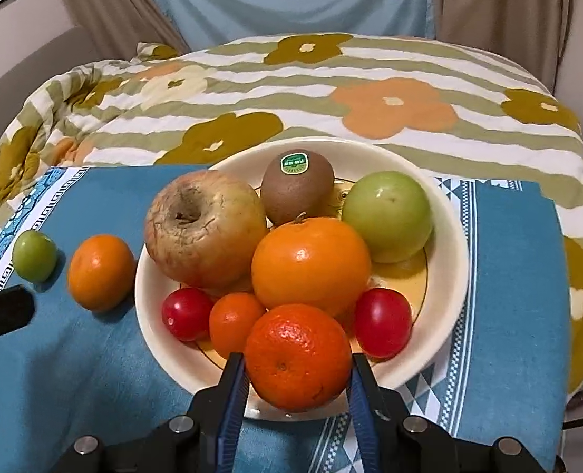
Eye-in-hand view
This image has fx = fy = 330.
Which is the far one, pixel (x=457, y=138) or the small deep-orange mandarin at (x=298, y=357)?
pixel (x=457, y=138)
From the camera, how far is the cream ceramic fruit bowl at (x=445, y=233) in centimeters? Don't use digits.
seventeen centimetres
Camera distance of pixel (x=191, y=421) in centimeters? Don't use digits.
seven centimetres
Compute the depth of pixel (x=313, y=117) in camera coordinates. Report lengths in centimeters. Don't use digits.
sixty-six centimetres
